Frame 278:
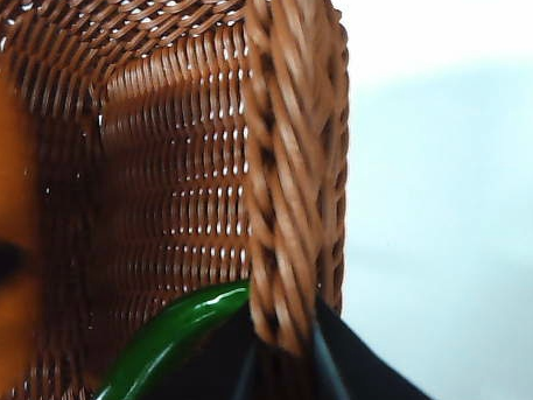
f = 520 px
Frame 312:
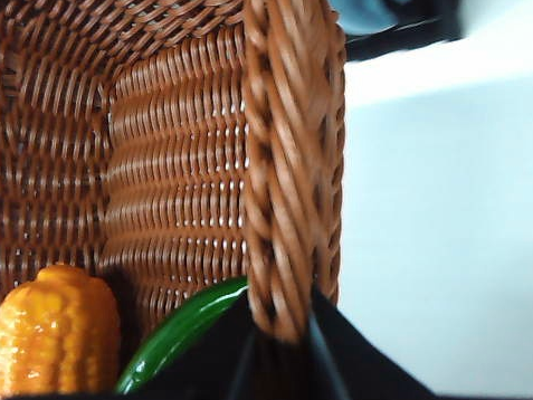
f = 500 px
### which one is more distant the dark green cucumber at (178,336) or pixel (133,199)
pixel (133,199)

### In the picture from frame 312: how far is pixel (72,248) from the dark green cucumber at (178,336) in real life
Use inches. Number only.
4.3

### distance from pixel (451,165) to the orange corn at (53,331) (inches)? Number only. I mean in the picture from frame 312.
11.5

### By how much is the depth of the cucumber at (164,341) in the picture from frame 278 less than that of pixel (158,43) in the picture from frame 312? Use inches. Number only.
2.7

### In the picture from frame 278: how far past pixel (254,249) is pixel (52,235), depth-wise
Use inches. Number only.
5.7

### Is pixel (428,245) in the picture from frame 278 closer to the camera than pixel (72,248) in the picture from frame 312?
no

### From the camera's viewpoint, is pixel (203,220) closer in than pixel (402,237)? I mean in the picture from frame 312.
yes

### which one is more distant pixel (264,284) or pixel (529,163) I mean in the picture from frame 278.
pixel (529,163)

